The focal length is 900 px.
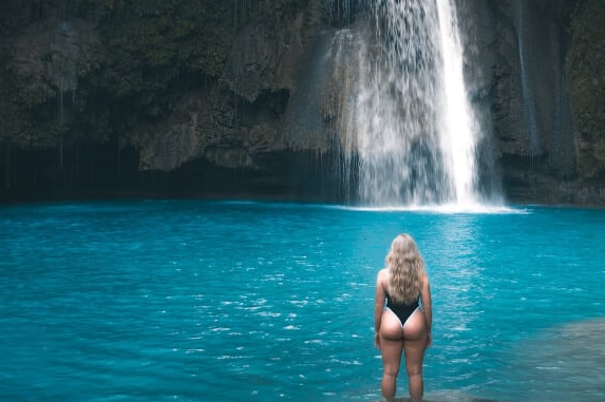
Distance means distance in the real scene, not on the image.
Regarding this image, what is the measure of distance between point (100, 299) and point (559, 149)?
14161 millimetres

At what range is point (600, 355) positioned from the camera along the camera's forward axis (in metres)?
8.19

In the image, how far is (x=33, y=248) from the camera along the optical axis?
588 inches

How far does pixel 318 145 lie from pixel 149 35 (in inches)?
198

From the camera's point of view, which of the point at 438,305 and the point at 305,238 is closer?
the point at 438,305

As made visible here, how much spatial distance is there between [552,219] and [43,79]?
39.3 ft

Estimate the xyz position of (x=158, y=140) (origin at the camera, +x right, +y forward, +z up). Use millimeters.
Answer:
(-3539, 22839, 1513)

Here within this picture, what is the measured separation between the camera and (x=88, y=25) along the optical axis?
22.1 m

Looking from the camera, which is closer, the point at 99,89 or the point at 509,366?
the point at 509,366

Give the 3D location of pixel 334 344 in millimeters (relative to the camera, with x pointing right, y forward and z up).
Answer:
(317, 8861, -1391)

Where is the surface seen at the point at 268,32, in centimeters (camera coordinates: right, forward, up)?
(-84, 2271, 426)

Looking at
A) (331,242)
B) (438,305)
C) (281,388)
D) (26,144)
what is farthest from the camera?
(26,144)

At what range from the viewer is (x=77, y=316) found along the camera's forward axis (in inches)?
408

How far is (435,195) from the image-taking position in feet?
69.9

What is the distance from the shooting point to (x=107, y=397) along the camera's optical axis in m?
7.47

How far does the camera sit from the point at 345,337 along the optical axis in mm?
9137

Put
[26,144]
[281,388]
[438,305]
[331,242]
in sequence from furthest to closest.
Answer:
1. [26,144]
2. [331,242]
3. [438,305]
4. [281,388]

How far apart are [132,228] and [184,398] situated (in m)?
10.2

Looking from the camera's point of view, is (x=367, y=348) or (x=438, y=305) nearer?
(x=367, y=348)

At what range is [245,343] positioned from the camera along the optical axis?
8975mm

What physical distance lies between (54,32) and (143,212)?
5.23 metres

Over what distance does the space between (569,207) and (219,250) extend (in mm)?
10094

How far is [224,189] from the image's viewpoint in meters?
23.5
